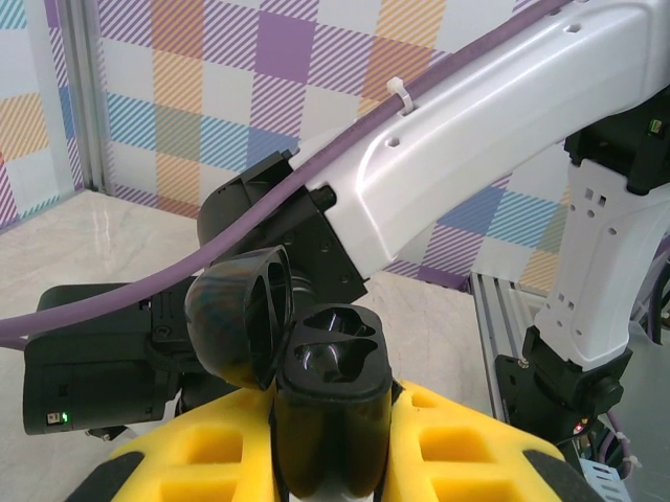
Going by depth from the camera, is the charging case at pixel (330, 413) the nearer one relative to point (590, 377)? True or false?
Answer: True.
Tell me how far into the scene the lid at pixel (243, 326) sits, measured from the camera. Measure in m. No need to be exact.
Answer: Approx. 0.07 m.
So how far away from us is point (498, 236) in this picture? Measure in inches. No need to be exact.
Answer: Approx. 28 in.
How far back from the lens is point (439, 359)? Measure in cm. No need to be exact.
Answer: Approx. 54 cm.
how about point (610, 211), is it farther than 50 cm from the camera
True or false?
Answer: False.
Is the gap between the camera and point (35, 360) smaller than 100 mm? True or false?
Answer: False.
